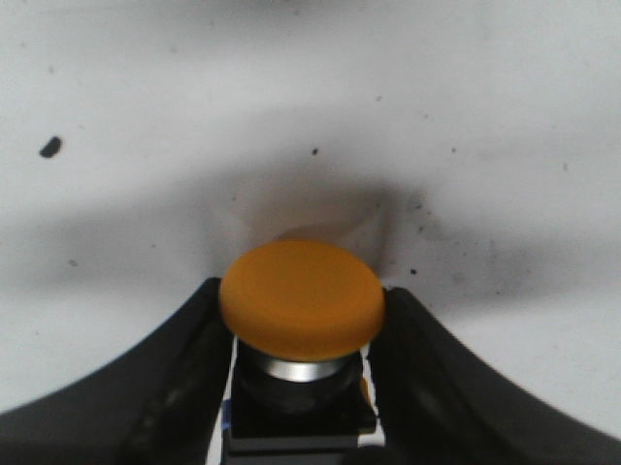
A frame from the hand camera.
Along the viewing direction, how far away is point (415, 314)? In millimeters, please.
roughly 101 mm

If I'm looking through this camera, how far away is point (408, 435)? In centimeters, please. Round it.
roughly 9 cm

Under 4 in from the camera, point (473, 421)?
yes

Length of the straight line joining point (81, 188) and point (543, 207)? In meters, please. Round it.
roughly 0.12 m

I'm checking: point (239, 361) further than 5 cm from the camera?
yes

